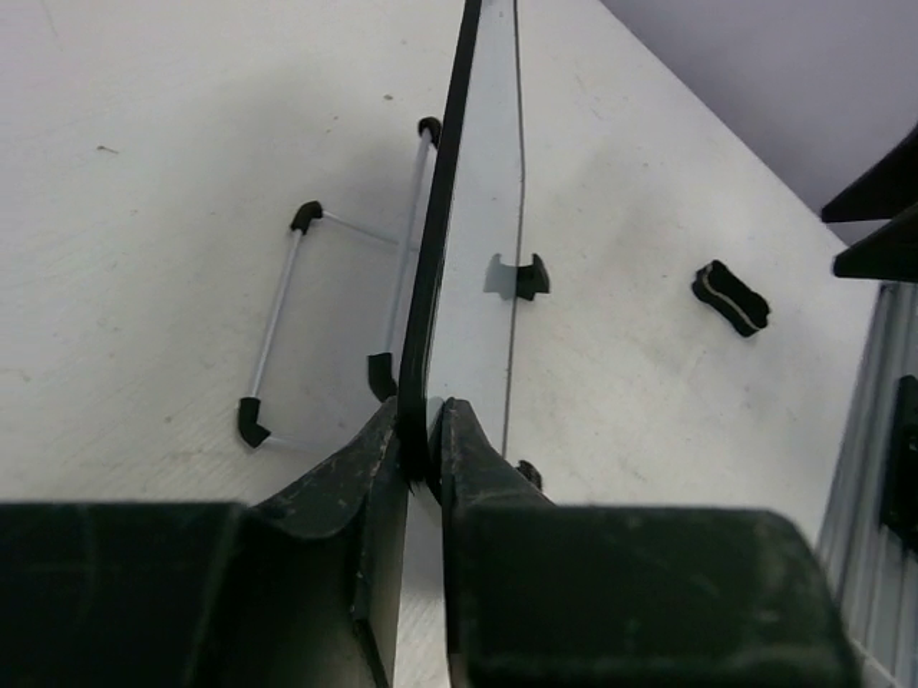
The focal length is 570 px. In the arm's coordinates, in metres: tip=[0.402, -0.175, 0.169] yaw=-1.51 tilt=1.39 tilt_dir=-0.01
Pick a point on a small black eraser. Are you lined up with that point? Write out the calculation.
Small black eraser: at (719, 287)
Spot straight below the gripper: (428, 412)
Error right in the image ≈ 0.328 m
Error up in the image ≈ 0.227 m
Image right, in the arm's axes = (cos(yaw), sin(yaw)) = (cos(-1.51), sin(-1.51)) = (0.061, -0.998)
Image up, in the arm's axes = (-sin(yaw), cos(yaw)) = (0.998, 0.061)
Move = error right × image right + error up × image up = 0.328 × (0.061, -0.998) + 0.227 × (0.998, 0.061) = (0.247, -0.313) m
Goal = tip + move = (0.402, -0.175) + (0.247, -0.313) = (0.649, -0.488) m
Length of the move = √(0.247² + (-0.313)²) = 0.399 m
Lined up (within 0.02 m)? 0.399 ≥ 0.02, so no
